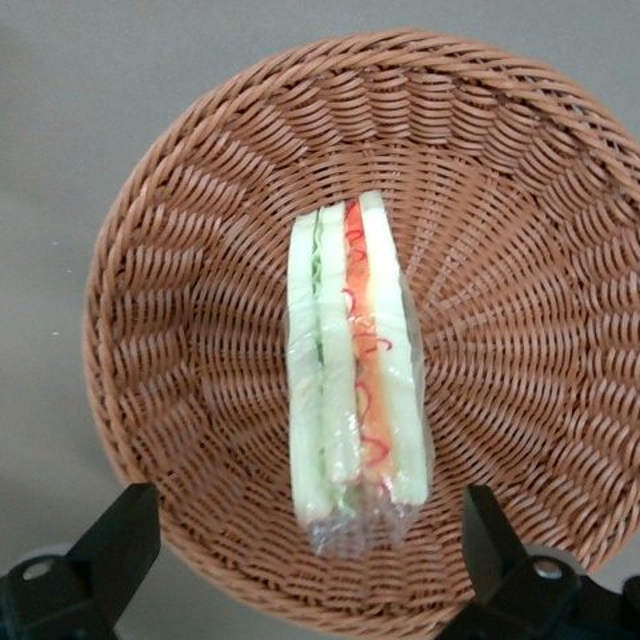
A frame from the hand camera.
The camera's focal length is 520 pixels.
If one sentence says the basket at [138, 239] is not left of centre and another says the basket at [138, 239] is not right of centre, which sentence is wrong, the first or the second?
the first
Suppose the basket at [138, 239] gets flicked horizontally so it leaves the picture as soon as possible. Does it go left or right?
left
